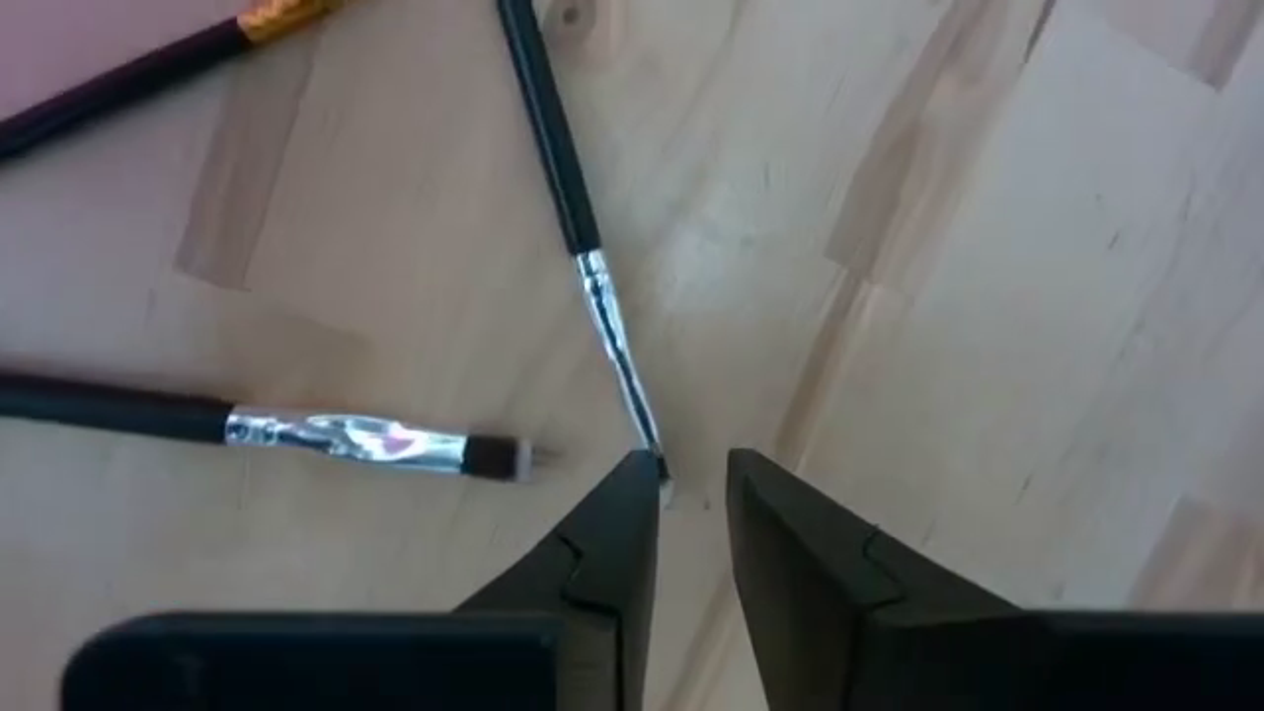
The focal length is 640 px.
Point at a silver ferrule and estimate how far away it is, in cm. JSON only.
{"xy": [358, 437], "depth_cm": 11.7}
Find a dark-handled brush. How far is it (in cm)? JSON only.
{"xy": [186, 417], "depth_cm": 11.1}
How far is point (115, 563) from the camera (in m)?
0.12
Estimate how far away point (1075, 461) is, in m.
0.15
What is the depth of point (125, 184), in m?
0.11
